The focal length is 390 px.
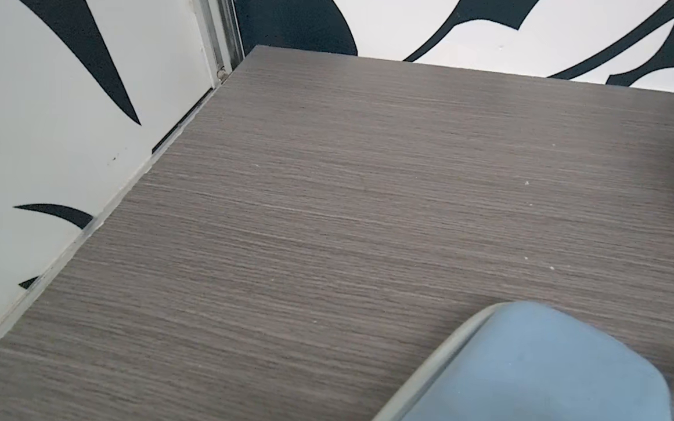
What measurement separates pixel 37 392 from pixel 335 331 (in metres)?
0.147

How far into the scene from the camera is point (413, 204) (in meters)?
0.275

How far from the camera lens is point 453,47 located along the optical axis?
1.454ft

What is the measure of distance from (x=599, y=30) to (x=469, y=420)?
0.415m

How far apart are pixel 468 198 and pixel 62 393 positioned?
0.260 m

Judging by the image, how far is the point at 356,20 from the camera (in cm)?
45.8

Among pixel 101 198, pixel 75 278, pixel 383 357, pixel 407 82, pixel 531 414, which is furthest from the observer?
pixel 407 82

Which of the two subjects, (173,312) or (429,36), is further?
(429,36)

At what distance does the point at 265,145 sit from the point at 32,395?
0.713 ft

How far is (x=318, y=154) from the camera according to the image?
0.322 metres

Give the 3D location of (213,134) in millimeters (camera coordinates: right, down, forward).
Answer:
(-106, -60, 349)

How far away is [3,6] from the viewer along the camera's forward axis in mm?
264

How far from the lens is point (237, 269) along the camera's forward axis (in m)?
0.237

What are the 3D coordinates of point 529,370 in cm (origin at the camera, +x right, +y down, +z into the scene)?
(7.7, 6.0, 14.8)

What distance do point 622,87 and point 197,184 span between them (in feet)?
1.356

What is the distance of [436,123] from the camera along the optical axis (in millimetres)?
351

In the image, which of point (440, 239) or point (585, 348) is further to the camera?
point (440, 239)

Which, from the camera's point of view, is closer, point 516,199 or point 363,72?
point 516,199

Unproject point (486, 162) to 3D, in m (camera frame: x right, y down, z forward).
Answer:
(0.119, -0.034, 0.308)

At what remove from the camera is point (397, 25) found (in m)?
0.450

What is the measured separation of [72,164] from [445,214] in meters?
0.285

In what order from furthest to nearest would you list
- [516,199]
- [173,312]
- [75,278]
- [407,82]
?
[407,82] → [516,199] → [75,278] → [173,312]

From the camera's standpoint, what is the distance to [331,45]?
482 millimetres
